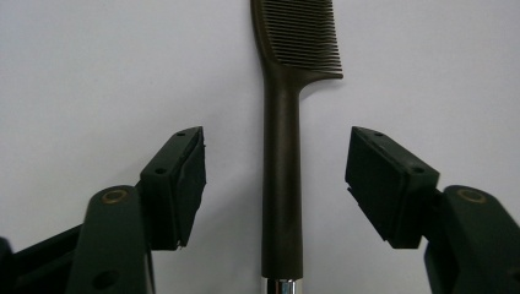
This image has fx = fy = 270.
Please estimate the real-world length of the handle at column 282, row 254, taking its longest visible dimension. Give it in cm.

9.8 cm

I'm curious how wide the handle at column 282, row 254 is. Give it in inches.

0.7 in

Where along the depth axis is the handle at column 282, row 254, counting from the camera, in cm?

11.6 cm

